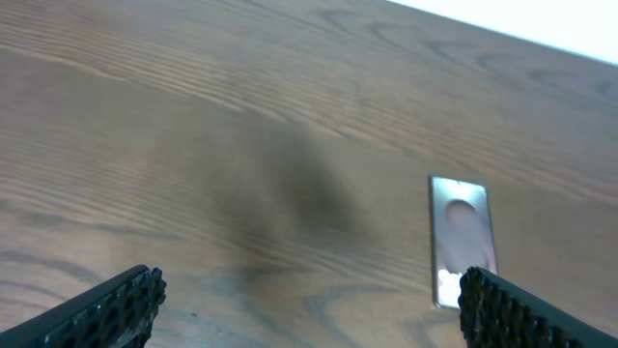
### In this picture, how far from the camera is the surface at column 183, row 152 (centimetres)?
37.7 cm

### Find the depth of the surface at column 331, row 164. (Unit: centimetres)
40.2 cm

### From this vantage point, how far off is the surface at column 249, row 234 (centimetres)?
34.4 cm

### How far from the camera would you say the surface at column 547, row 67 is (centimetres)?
57.9 cm

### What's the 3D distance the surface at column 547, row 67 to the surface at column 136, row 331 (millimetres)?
736 mm

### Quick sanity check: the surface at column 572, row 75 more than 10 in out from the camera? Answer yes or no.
Yes

